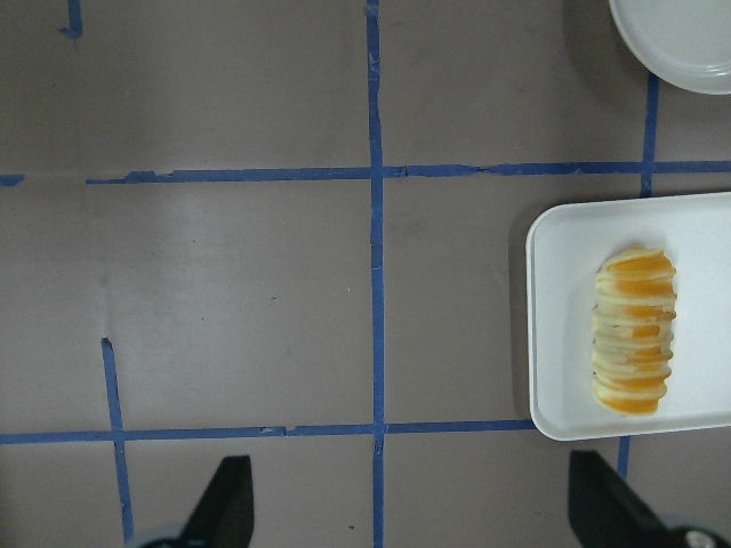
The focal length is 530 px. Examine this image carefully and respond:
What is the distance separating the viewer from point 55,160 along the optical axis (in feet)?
1.477

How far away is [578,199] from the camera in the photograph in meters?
0.469

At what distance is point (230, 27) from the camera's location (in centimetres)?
43.6

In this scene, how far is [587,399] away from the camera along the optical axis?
1.647 feet

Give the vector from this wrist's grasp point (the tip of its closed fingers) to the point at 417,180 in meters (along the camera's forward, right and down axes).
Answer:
(0.303, 0.031, -0.139)

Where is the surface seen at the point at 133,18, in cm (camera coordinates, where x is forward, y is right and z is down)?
(43.2, -19.2, -20.9)

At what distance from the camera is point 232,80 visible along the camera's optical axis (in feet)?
1.455

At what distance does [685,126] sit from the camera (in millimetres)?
459

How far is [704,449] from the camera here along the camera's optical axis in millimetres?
517

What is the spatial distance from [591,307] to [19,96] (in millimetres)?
527

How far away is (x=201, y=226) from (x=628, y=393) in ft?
1.309

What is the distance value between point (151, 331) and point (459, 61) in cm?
36.0

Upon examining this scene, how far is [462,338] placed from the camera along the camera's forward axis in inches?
19.31

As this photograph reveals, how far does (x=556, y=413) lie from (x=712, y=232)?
216mm

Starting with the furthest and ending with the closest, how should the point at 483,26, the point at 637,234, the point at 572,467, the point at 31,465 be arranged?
the point at 31,465 → the point at 637,234 → the point at 483,26 → the point at 572,467

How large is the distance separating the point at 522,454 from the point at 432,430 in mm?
92

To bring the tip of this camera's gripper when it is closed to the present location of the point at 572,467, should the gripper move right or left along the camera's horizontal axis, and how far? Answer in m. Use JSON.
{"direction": "right", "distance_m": 0.043}

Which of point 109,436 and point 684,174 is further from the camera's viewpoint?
point 109,436

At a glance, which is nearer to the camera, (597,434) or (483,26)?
(483,26)

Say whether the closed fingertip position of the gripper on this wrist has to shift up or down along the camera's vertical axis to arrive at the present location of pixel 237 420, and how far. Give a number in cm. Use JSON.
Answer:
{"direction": "down", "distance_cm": 8.1}

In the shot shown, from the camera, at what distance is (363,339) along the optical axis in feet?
1.603

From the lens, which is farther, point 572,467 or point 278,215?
point 278,215

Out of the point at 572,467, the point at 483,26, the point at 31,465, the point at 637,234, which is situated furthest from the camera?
the point at 31,465

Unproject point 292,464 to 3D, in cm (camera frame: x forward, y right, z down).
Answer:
(51.0, -7.2, 18.3)

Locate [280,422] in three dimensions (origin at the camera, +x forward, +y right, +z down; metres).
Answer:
(0.502, -0.083, 0.141)

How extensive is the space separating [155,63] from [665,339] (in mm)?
488

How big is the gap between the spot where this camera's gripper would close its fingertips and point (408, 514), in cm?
40.5
